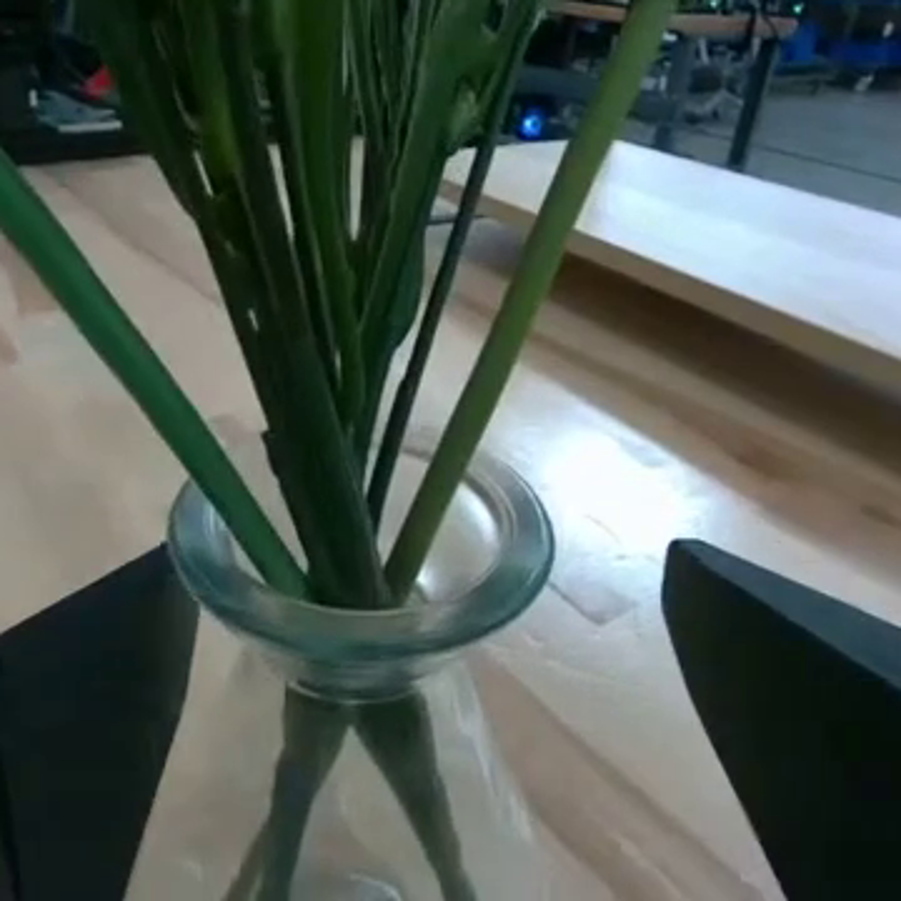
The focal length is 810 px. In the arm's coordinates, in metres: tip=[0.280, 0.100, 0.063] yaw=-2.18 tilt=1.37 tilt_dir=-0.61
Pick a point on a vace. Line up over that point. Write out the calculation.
Vace: at (361, 576)
Where the gripper would land: (454, 581)
Error right in the image ≈ -0.012 m
Error up in the image ≈ -0.014 m
Image right, in the arm's axes = (cos(yaw), sin(yaw)) = (cos(-2.18), sin(-2.18)) = (-0.572, -0.820)
Image up, in the arm's axes = (-sin(yaw), cos(yaw)) = (0.820, -0.572)
Move = error right · image right + error up · image up = -0.012 · (-0.572, -0.820) + (-0.014) · (0.820, -0.572) = (-0.005, 0.018) m
New position = tip + move = (0.280, 0.100) + (-0.005, 0.018) = (0.275, 0.118) m
Length of the move = √((-0.005)² + 0.018²) = 0.019 m
Lined up before moving (within 0.02 m)? 0.019 < 0.02, so yes
